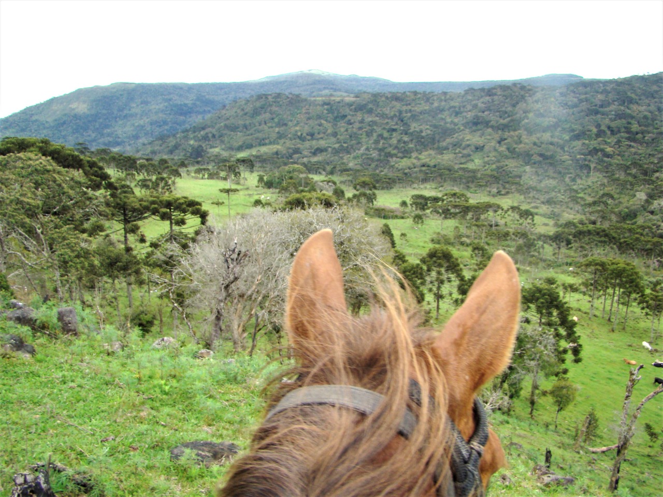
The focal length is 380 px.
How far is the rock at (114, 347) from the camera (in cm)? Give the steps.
Endpoints: (104, 349), (123, 344)
Physical size ≈ 31.9 cm
Apparent size = √((123 - 104)² + (349 - 344)²) = 20 px
Depth = focal length · physical size / apparent size = 380 · 31.9 / 20 = 606.1 cm
